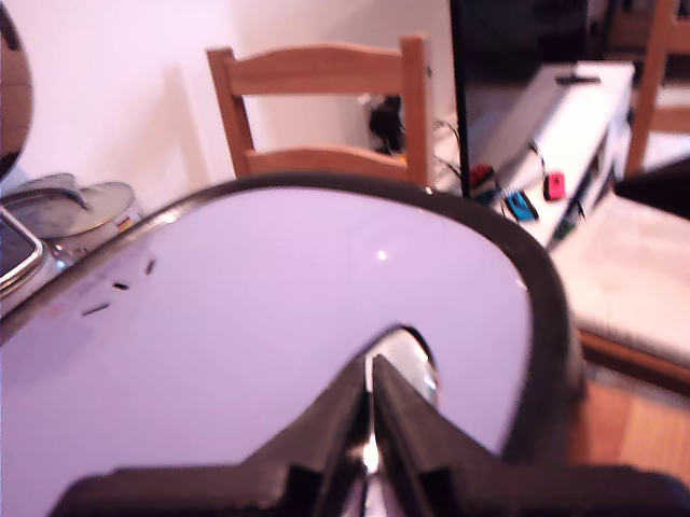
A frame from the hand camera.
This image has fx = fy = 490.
Determine whether the point at (143, 49) or the point at (460, 447) is closer to the camera. Reply in plain English. The point at (460, 447), by the look of it.
Depth of the point at (147, 184) from the viewer? Reply in plain English. Somewhere near 732 mm.
does the point at (630, 235) sit closer to the lens than the point at (126, 80) does No
Measure the straight-line distance from the point at (643, 292) to the point at (460, 447). Reply in plain English. Around 864 mm.
Taking depth into account, what's the distance between the point at (147, 184) and the point at (630, 235)? Reply in plain English. Just about 845 mm.
How far away from the viewer does the point at (145, 169) sit? Reply in plain English. 724 mm from the camera.
Tell me the distance from the viewpoint to the point at (643, 292). Reply in plain English. Close to 810 mm.
